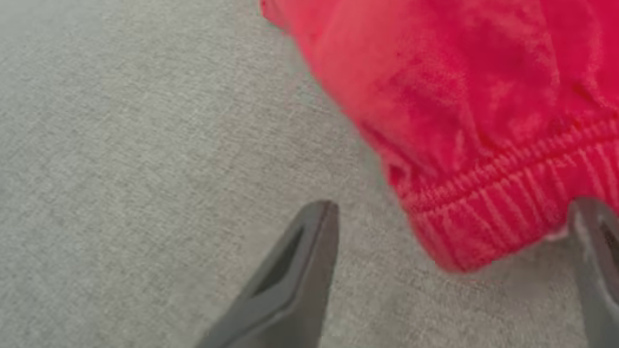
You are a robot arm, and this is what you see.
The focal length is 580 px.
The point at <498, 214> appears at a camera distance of 10.8 cm.
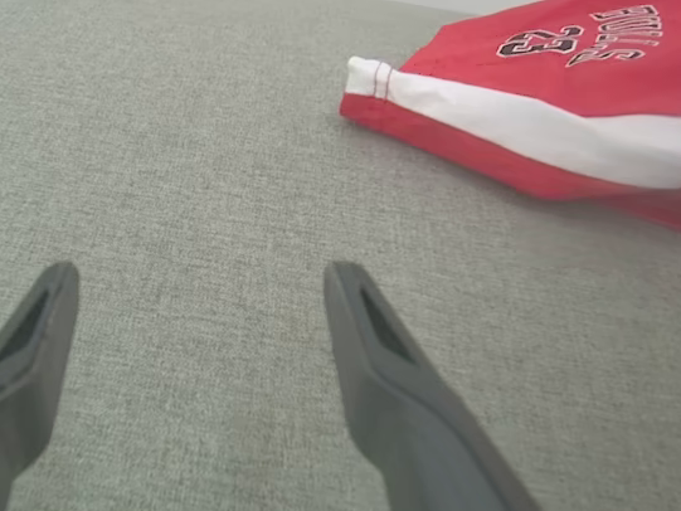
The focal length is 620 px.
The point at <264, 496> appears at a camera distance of 15.6 cm.
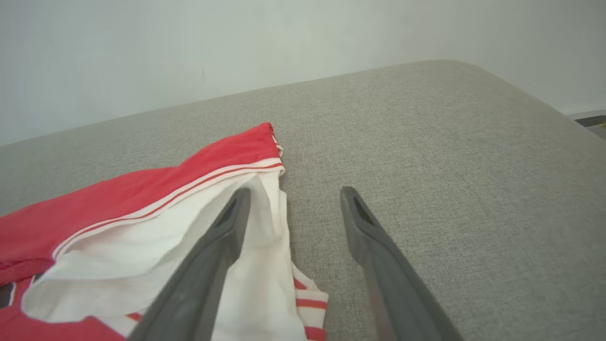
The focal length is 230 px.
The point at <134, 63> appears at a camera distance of 46.1 cm.
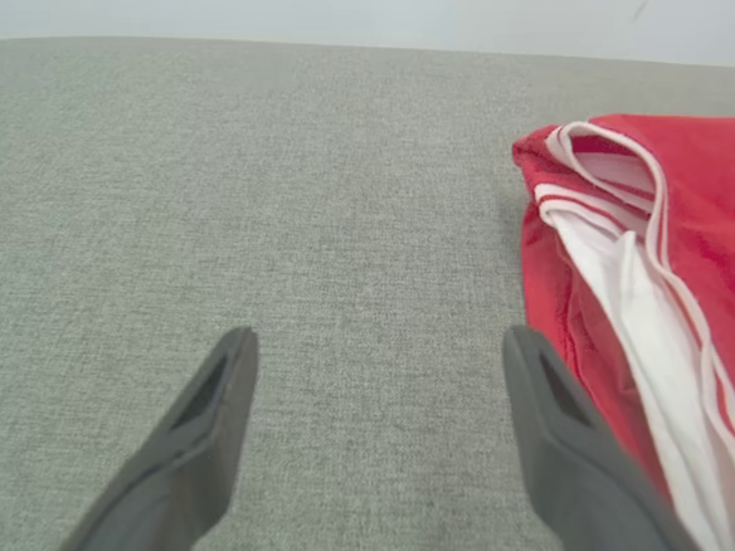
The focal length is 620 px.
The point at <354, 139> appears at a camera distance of 28.9 cm.
